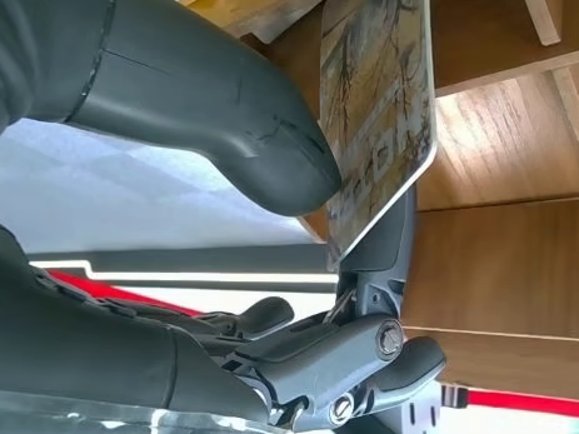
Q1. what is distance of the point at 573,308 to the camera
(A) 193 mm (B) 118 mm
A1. A

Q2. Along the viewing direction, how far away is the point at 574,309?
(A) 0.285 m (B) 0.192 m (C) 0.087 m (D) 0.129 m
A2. B

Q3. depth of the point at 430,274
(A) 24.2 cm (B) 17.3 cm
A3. A

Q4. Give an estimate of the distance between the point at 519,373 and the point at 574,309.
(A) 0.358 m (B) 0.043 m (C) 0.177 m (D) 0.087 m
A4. B

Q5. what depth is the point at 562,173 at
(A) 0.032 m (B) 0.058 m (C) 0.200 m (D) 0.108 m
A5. C

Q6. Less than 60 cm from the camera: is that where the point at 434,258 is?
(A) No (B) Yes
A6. B

